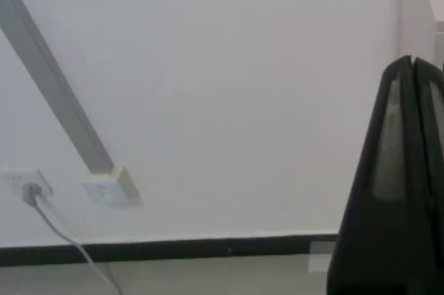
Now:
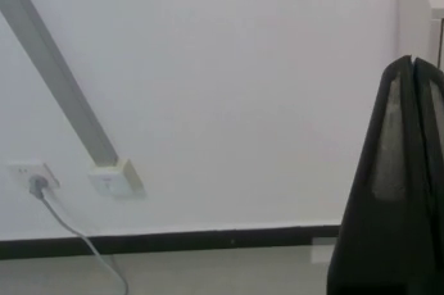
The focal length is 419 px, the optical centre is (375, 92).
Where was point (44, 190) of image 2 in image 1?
[37, 197]
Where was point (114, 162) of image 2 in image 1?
[110, 169]
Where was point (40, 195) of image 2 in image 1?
[33, 203]
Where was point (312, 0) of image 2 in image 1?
[312, 7]
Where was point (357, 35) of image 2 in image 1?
[358, 43]
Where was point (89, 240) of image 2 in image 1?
[83, 248]
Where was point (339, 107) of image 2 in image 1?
[339, 115]
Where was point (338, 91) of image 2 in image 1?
[338, 100]
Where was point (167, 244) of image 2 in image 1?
[163, 252]
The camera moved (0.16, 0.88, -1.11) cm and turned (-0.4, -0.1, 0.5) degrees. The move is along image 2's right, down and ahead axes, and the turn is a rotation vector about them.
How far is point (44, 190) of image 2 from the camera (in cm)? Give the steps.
In image 1: (37, 197)
Lens distortion: small
Corrected for the turn = (37, 197) rotated by (0.4, 0.1, -0.5) degrees = (40, 197)
Parallax in y = 197 - 190 = 7 px, too small to triangulate
Depth: about 71.6 cm
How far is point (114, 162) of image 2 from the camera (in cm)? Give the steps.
In image 1: (110, 169)
Lens distortion: small
Corrected for the turn = (110, 169) rotated by (0.4, 0.1, -0.5) degrees = (112, 168)
Parallax in y = 168 - 162 = 6 px, too small to triangulate
Depth: about 68.4 cm
